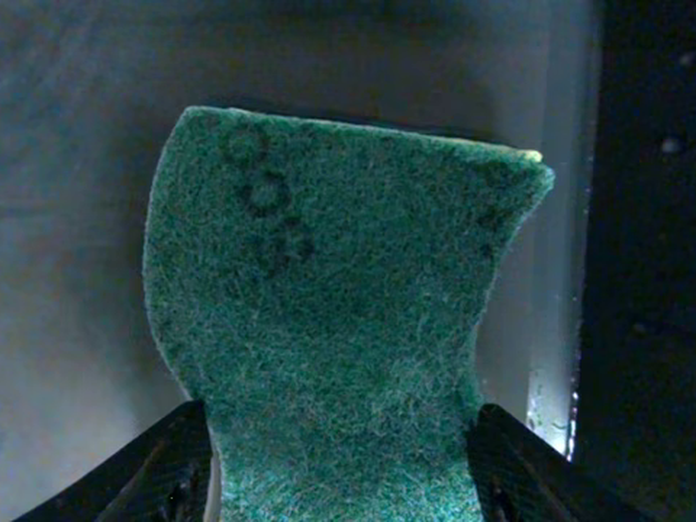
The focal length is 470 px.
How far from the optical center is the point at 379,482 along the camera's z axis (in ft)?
0.31

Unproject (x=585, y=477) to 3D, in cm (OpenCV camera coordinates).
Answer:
(3.3, 3.0, 6.6)

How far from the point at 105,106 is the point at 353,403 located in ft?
0.27

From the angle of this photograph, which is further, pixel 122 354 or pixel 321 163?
pixel 122 354

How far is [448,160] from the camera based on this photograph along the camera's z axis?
0.277 ft

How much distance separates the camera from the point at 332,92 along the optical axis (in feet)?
0.34

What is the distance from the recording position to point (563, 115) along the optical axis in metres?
0.11

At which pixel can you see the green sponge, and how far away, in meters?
(338,290), 0.088 meters

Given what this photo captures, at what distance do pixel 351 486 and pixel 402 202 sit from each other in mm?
58

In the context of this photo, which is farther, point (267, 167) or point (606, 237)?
point (606, 237)

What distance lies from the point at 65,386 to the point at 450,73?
0.379 feet

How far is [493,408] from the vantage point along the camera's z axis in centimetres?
8.9

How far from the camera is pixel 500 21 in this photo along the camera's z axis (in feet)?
0.34

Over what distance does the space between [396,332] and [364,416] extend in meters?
0.02

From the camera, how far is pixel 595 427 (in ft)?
0.37

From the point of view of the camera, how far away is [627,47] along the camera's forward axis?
103 mm

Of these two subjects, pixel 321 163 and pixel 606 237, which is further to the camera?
pixel 606 237

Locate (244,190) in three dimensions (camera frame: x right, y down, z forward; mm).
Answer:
(-19, -13, 85)
